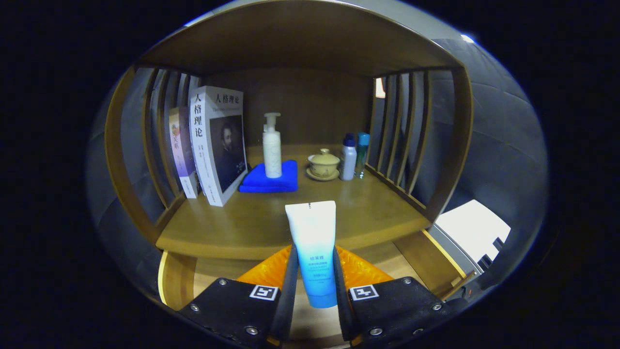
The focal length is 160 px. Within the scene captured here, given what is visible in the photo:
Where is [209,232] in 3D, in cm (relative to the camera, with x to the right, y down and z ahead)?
(-17.7, 10.1, 21.5)

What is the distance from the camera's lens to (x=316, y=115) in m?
0.434

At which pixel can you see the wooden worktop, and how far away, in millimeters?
(252, 223), 253 millimeters

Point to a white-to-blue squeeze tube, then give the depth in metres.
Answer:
(314,252), 0.127 metres

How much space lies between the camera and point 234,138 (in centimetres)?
32.2

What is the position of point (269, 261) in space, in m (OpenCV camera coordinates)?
(-0.035, 0.074, 0.108)

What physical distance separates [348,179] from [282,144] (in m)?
0.226

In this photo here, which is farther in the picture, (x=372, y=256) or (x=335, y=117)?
(x=335, y=117)

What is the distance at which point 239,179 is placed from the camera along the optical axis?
369mm

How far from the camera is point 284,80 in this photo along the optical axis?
0.355m

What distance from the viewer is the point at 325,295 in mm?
113

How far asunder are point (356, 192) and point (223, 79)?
51.8cm

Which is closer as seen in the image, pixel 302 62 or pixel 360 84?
pixel 302 62

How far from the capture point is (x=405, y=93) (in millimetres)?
284

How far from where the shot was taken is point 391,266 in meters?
0.281

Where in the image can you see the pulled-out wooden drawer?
[177, 278]

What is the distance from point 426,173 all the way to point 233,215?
43.96 inches

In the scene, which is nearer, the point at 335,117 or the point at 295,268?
the point at 295,268

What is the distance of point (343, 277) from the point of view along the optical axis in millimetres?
87

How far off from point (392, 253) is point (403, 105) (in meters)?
0.417
